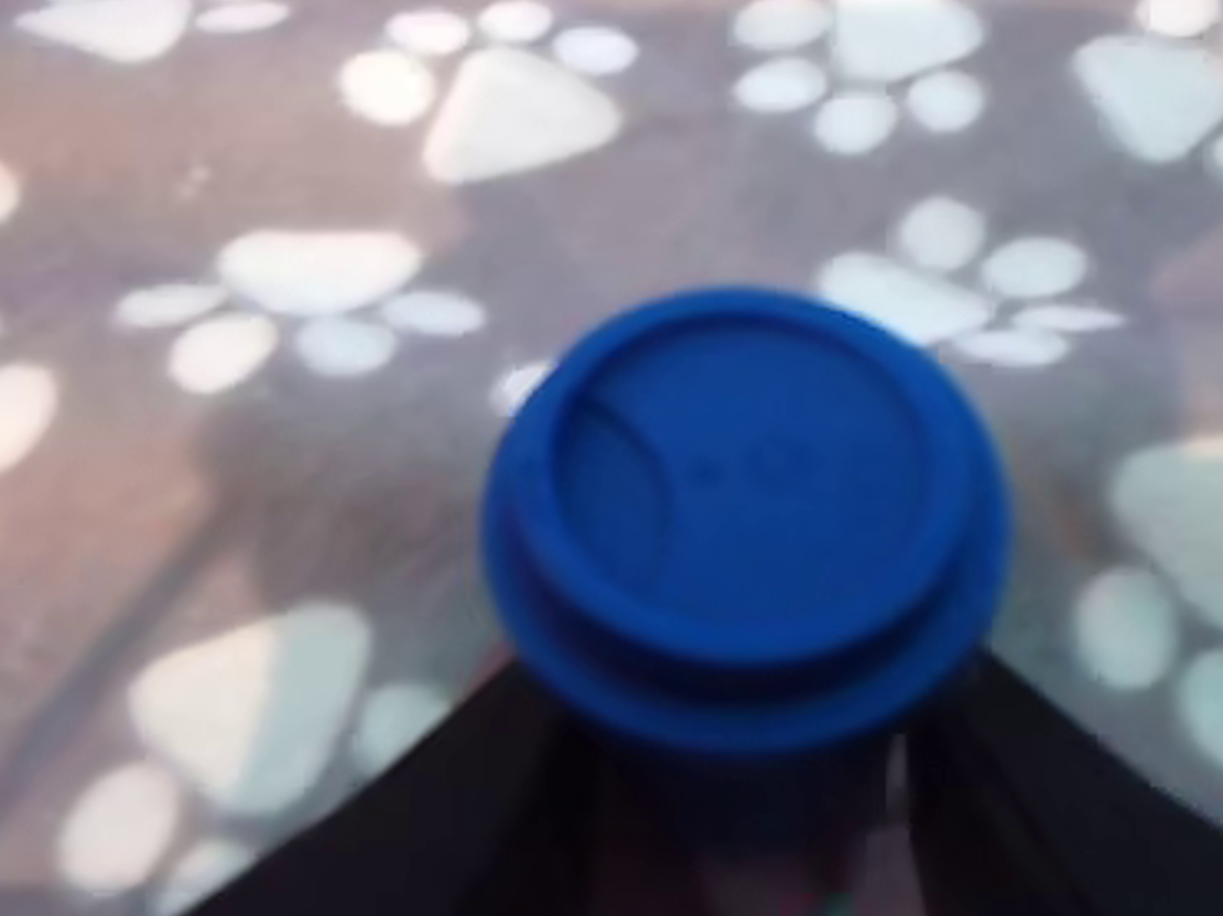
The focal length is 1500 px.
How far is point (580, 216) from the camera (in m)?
0.17
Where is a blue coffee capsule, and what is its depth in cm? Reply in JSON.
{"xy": [748, 517], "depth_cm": 9.9}
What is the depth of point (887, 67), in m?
0.19
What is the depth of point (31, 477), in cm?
14.6
